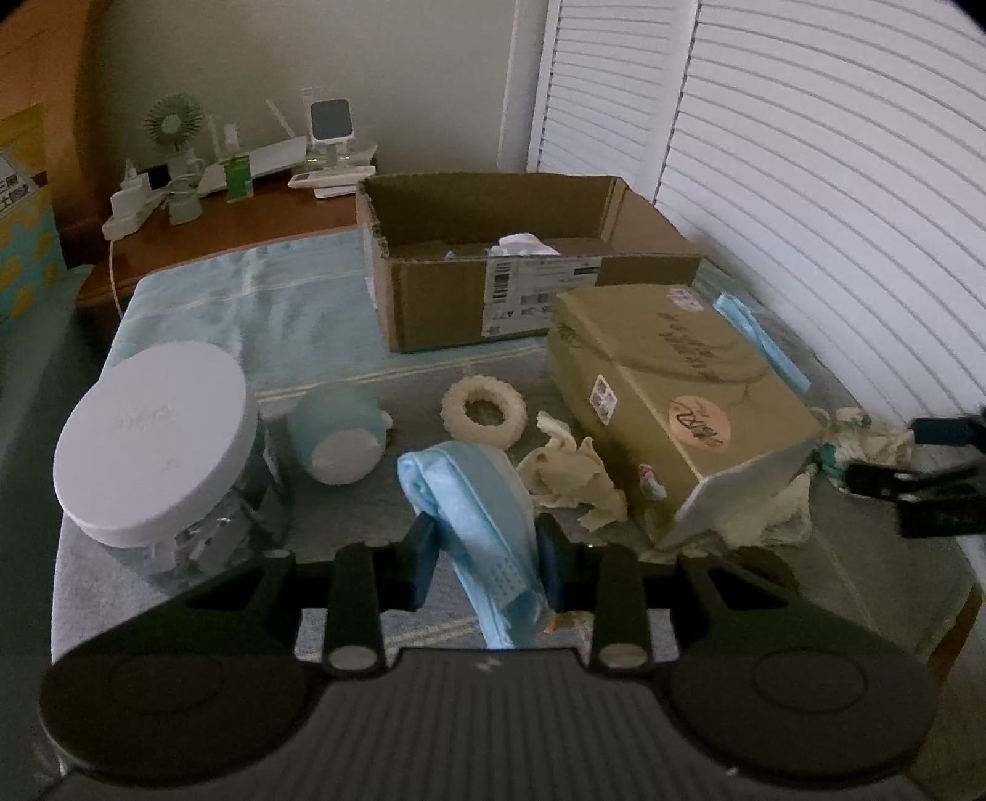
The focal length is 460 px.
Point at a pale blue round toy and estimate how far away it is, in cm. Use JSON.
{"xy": [339, 441], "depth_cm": 19.0}
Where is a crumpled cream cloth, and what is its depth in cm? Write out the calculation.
Location: (570, 478)
Opposite edges: (529, 452), (627, 503)
Apparent size = √((627 - 529)² + (503 - 452)²) = 110 px
Physical size ≈ 5.1 cm
Distance from the camera = focal length · physical size / apparent size = 460 · 5.1 / 110 = 21.3 cm
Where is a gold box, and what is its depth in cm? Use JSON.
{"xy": [672, 395], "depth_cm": 18.9}
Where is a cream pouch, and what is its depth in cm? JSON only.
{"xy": [863, 438], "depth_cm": 22.1}
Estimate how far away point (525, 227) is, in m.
0.379
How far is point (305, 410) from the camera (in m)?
0.193
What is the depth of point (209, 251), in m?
0.489
